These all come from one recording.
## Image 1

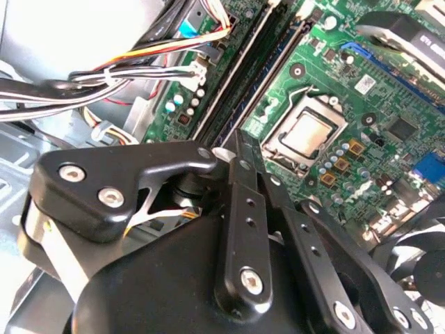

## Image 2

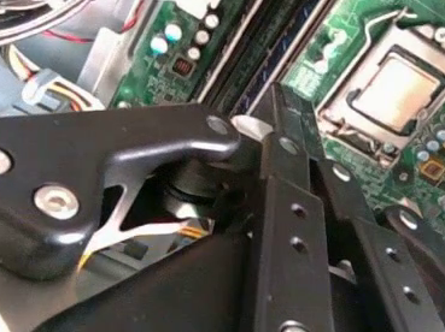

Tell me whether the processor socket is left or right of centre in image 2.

right

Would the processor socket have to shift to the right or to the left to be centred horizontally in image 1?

left

